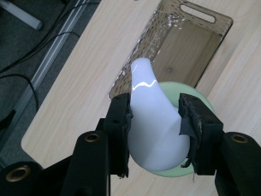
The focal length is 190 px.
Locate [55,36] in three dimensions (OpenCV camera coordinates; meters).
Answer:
(-0.523, -0.429, 1.317)

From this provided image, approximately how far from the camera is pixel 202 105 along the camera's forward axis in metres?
0.09

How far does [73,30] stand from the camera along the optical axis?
1280mm

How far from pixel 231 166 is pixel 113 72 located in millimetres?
450

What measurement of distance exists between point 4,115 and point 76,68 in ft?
3.84

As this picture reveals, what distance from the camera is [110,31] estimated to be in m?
0.51

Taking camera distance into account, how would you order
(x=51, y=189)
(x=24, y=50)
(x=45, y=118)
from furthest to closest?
(x=24, y=50)
(x=45, y=118)
(x=51, y=189)

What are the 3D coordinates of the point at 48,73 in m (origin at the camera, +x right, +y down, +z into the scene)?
(-0.566, -0.171, 1.309)

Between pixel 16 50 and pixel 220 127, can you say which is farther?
pixel 16 50

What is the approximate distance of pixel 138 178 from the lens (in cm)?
44.9

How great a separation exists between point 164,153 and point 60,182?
49 mm

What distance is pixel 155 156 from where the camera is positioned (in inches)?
3.63

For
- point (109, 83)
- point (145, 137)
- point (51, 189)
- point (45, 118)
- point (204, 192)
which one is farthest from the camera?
point (45, 118)

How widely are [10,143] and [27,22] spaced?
2.846 feet

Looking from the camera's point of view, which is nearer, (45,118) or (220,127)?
(220,127)

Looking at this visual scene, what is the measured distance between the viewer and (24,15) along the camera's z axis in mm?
1365

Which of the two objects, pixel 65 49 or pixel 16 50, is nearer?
pixel 65 49

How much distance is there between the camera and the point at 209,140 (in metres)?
0.07

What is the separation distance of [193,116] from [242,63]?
0.40 meters

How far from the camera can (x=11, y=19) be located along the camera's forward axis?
144.9 centimetres

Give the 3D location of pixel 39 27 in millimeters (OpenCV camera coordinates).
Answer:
(-642, -499, 1331)

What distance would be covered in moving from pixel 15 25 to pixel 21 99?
22.64 inches

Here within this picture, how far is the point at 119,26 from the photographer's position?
19.72 inches
